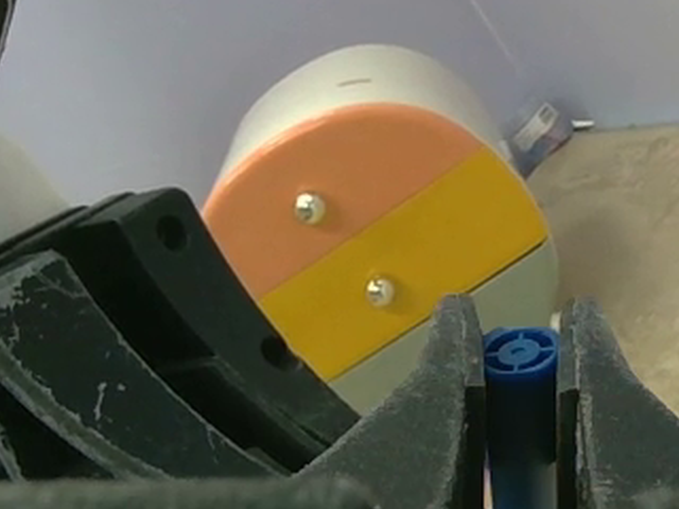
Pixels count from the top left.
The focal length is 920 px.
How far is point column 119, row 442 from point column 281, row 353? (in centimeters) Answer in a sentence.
The segment joining point column 119, row 442 and point column 281, row 353 has a length of 4.2 cm.
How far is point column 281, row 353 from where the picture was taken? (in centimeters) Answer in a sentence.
The z-distance from the camera to point column 281, row 353 is 19.6 cm.
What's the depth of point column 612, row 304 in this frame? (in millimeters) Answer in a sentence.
From the lens, point column 612, row 304 is about 668 mm away.
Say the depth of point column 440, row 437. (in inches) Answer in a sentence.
Seen from the camera, point column 440, row 437 lies at a depth of 3.5 in.
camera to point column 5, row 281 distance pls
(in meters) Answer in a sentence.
From where the picture was taken, point column 5, row 281 is about 0.165 m away.
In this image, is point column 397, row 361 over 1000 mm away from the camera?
nope
